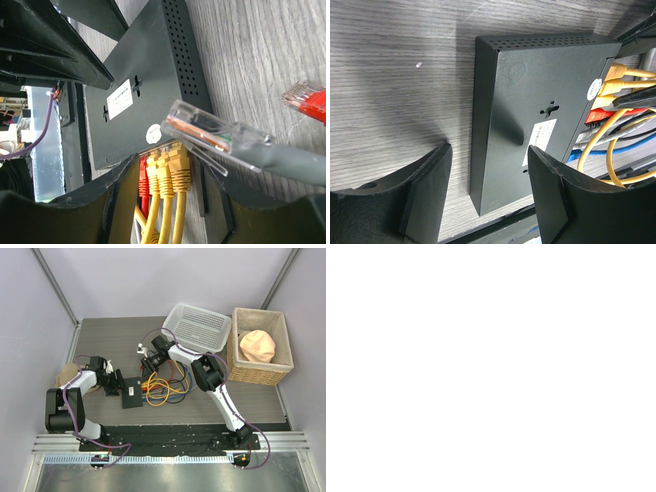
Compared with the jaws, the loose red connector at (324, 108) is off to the right.
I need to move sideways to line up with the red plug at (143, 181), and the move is 0.02m to the left.
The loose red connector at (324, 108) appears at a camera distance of 0.08m.
